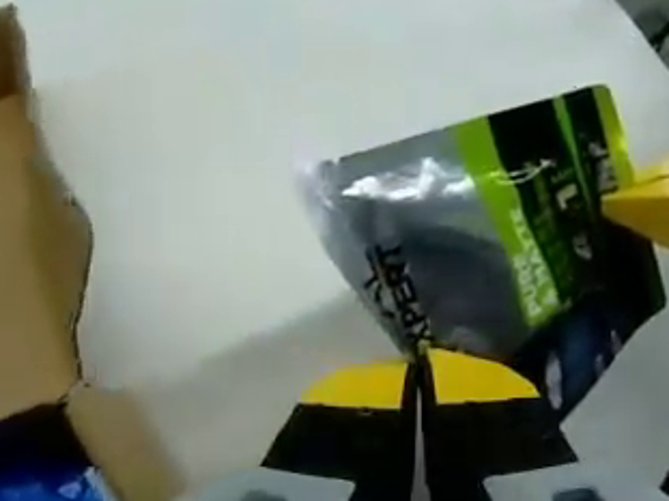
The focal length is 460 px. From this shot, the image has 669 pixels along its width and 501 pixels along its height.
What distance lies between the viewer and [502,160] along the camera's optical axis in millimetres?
147

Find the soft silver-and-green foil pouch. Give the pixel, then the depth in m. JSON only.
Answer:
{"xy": [495, 226], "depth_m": 0.143}

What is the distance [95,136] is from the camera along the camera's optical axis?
7.39 inches

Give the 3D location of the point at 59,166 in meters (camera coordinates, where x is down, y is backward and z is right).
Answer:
(-0.030, -0.177, -0.127)

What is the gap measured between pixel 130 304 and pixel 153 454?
0.06 metres

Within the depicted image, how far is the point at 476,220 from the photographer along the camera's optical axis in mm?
140

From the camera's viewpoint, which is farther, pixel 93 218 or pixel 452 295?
pixel 93 218

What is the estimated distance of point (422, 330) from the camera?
0.13 meters

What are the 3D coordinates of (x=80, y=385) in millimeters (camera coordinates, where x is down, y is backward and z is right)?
(31, -83, -55)

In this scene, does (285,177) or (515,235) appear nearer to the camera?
(515,235)

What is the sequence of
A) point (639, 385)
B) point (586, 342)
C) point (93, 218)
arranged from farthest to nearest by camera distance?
point (639, 385) → point (93, 218) → point (586, 342)

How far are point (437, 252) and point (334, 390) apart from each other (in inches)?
2.30

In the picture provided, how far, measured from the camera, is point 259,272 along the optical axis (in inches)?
7.76

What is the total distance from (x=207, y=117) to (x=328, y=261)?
91 mm

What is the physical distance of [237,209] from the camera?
0.20 meters

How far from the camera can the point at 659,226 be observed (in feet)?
0.49

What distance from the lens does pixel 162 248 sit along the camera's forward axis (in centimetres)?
18.5

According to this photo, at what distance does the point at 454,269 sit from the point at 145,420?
5.18 inches
